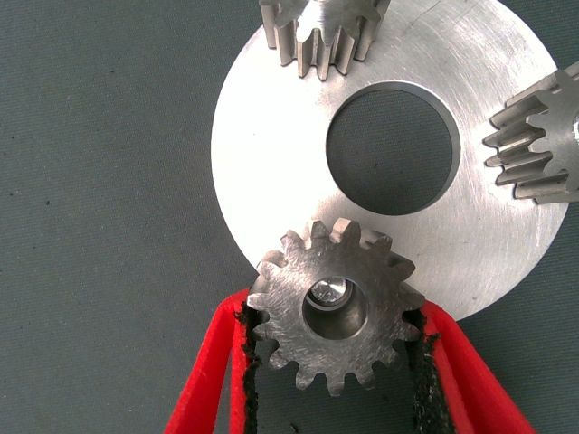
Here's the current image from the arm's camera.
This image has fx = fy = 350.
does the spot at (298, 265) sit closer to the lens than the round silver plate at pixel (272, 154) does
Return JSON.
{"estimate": true}
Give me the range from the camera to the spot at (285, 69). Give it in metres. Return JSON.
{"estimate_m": 0.129}
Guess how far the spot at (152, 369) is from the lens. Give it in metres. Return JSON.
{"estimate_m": 0.135}
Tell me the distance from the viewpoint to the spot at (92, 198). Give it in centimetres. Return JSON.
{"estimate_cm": 13.6}
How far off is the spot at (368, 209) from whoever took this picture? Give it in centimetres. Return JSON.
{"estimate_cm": 13.5}
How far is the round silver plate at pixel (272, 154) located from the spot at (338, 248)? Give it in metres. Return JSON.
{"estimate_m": 0.062}
